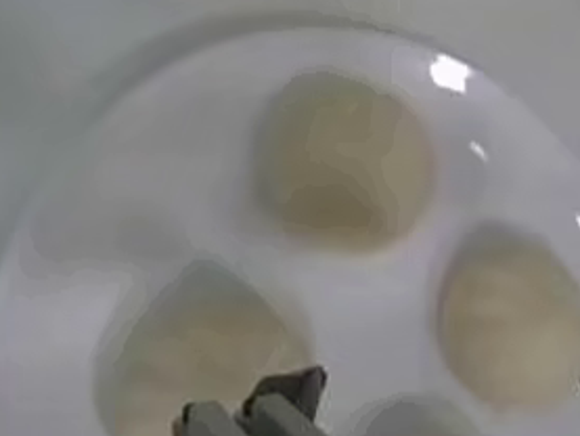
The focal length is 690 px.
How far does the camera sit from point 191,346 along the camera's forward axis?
0.293 metres

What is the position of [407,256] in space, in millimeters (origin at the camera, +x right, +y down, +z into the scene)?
(57, 18, 324)

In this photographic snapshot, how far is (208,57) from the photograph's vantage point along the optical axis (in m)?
0.303

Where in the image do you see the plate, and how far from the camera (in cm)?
(61, 252), 27.8 cm

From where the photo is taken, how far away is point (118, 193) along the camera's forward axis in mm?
288

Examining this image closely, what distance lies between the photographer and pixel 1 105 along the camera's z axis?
298mm

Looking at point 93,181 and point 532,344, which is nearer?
point 93,181

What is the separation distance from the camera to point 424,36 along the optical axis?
1.151 ft

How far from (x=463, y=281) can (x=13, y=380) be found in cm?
19.4

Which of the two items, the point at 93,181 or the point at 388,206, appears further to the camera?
the point at 388,206

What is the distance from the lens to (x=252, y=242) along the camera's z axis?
306 millimetres

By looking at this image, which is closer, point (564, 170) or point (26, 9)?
point (26, 9)

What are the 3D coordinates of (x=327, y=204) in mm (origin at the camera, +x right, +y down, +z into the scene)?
(18, -6, 318)

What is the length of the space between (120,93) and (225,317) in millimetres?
99

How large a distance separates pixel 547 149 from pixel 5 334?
0.260 meters

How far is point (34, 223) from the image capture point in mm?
274

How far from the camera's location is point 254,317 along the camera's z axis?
0.302 m
